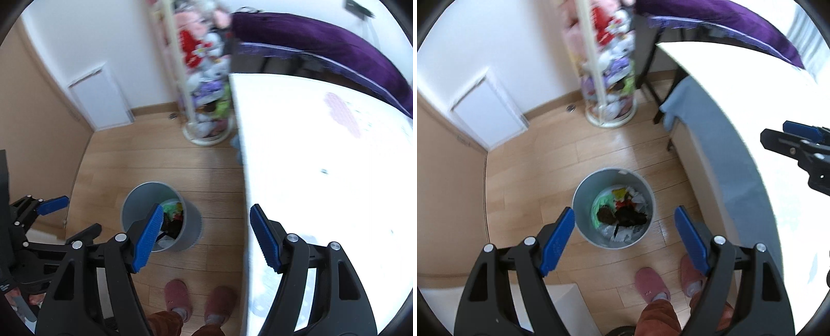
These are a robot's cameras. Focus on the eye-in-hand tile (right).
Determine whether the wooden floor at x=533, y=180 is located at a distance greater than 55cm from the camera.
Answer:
yes
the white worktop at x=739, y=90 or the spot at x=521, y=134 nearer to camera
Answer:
the white worktop at x=739, y=90
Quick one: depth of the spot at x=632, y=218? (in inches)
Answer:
22.7in
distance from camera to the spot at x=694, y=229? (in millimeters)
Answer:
83mm
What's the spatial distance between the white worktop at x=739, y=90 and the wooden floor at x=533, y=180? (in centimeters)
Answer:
90.1cm
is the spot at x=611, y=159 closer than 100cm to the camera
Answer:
yes
